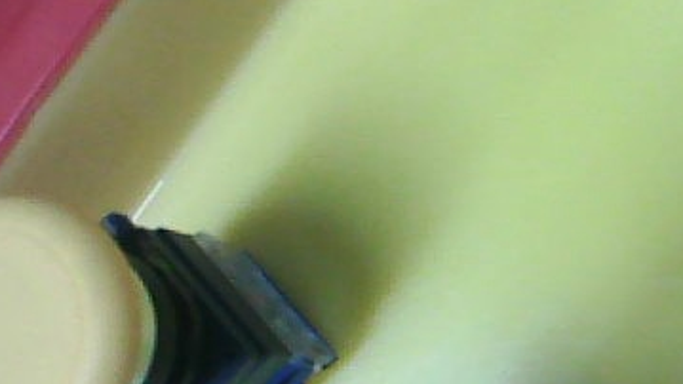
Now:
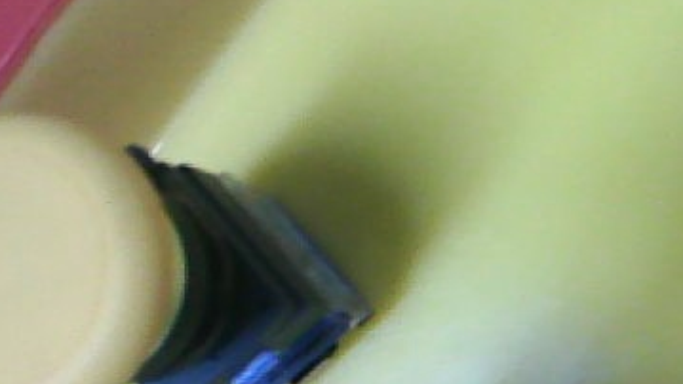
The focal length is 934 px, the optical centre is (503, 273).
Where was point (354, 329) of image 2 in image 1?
[321, 372]
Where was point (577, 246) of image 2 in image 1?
[525, 291]
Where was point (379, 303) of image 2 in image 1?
[344, 346]
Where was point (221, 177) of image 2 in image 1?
[196, 237]
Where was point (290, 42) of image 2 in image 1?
[259, 110]
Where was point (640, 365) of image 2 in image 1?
out of view
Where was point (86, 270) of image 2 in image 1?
[66, 332]
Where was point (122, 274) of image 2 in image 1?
[98, 335]
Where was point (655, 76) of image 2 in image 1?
[592, 135]
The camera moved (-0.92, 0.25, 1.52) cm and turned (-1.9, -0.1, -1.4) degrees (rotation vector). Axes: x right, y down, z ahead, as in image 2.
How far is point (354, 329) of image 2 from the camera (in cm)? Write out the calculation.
Match in image 1: (321, 372)
Lens distortion: small
With the camera's turn undone = (321, 372) rotated by (1.9, 0.1, 1.4) degrees = (321, 336)
Shift in x = 321 - 354 = -33 px
Pixels from centre = 321 - 503 = -182 px
Depth = (focal length · move right - pixels from centre · move ahead) / shift = (934 · (-0.92) - (-182) · 1.52) / (-33) = (-859.28 - (-276.64)) / (-33) = -582.64 / (-33) = 17.7 cm
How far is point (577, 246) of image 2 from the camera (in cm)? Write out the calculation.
Match in image 1: (525, 291)
Lens distortion: small
With the camera's turn undone = (525, 291) rotated by (1.9, 0.1, 1.4) degrees = (527, 261)
Shift in x = 527 - 577 = -50 px
Pixels from centre = 527 - 503 = 24 px
Depth = (focal length · move right - pixels from centre · move ahead) / shift = (934 · (-0.92) - 24 · 1.52) / (-50) = (-859.28 - 36.48) / (-50) = -895.76 / (-50) = 17.9 cm
